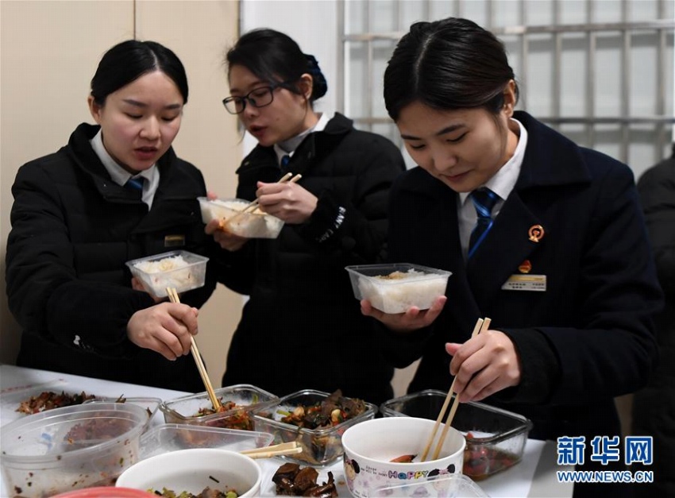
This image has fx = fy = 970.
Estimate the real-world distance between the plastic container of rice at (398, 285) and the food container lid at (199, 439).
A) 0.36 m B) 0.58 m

A)

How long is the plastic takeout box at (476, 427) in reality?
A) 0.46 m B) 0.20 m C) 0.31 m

B)

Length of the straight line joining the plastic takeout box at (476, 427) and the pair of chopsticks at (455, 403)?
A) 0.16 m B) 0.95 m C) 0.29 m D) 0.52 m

A)

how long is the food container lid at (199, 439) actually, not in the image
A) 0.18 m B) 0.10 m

A)

